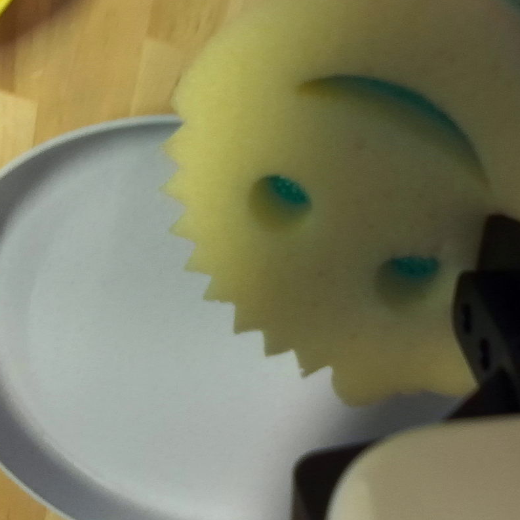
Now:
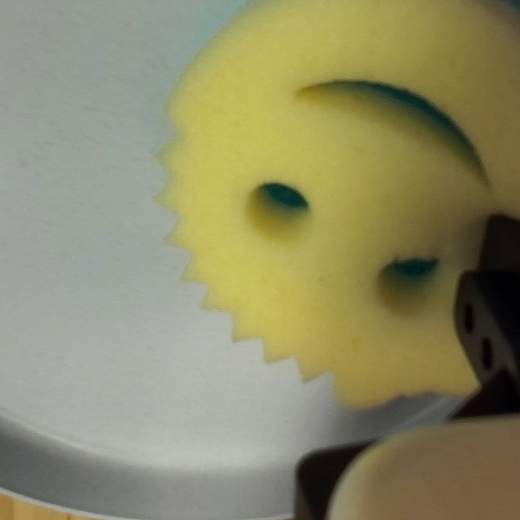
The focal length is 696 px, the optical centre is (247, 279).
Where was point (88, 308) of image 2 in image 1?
[127, 382]
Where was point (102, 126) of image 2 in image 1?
[156, 270]
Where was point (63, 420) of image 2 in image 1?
[94, 459]
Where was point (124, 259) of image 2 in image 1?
[156, 354]
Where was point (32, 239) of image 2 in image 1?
[99, 330]
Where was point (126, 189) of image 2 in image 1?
[165, 310]
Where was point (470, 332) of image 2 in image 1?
on the gripper
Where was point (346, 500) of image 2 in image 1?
on the gripper
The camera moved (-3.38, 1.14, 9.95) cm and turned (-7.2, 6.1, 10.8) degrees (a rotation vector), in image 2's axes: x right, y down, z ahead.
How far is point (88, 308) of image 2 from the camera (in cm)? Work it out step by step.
In image 1: (127, 382)
Lens distortion: small
Without the rotation = (127, 382) rotated by (7.2, -6.1, -10.8) degrees = (65, 323)
Parallax in x = 65 - 88 = -23 px
Pixels from centre = 65 - 247 = -182 px
Depth = (focal length × move right - pixels from centre × move ahead) / parallax = (696 × (-3.38) - (-182) × 9.95) / (-23) = (-2352.48 - (-1810.9)) / (-23) = -541.58 / (-23) = 23.5 cm
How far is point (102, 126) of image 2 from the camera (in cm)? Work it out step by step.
In image 1: (156, 270)
Lens distortion: small
Without the rotation = (156, 270) rotated by (7.2, -6.1, -10.8) degrees = (70, 206)
Parallax in y = 206 - 126 = 80 px
Pixels from centre = 206 - 279 = -73 px
Depth = (focal length × move down - pixels from centre × move ahead) / parallax = (696 × 1.14 - (-73) × 9.95) / 80 = (793.44 - (-726.35)) / 80 = 1519.79 / 80 = 19.0 cm
